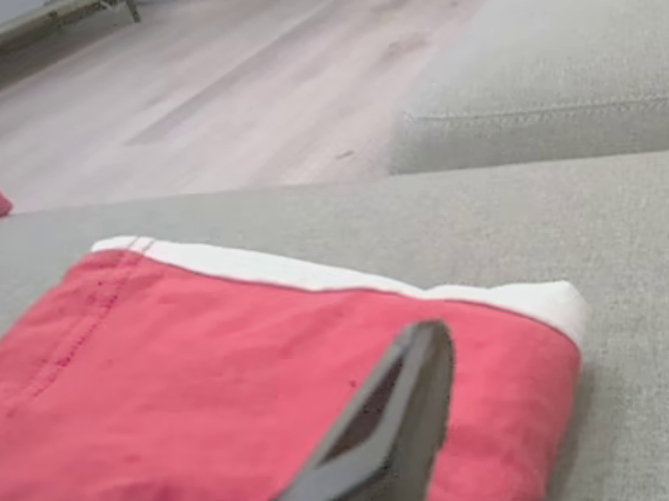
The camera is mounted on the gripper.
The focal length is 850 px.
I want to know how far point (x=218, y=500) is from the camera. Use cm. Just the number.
21.3
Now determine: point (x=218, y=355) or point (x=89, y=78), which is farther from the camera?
point (x=89, y=78)
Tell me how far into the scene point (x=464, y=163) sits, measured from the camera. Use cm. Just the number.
65.9
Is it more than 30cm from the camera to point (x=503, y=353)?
nope
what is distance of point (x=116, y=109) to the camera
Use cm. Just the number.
232.1
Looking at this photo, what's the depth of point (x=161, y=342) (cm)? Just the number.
26.0
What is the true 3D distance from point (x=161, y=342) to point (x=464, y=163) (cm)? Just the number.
43.4
